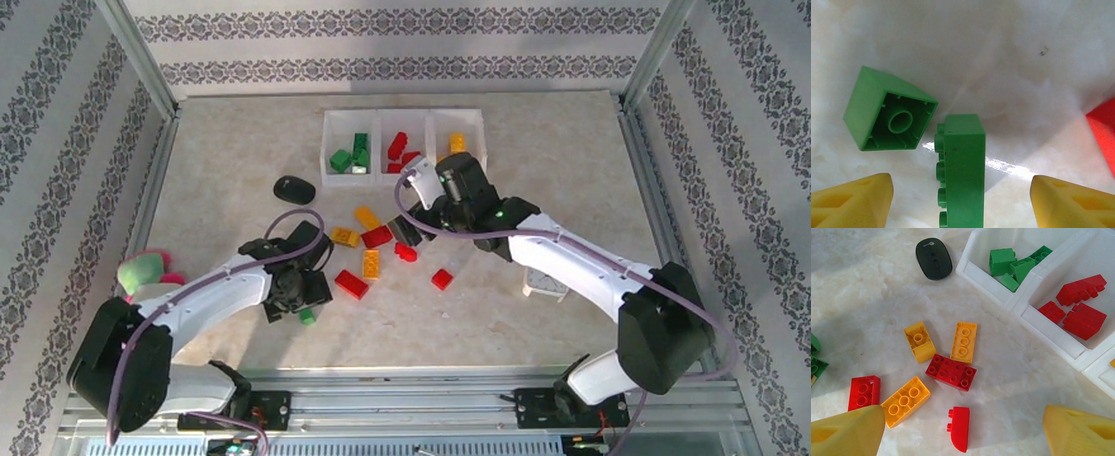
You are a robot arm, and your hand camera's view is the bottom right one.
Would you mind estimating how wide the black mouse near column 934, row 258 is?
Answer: 2.3 inches
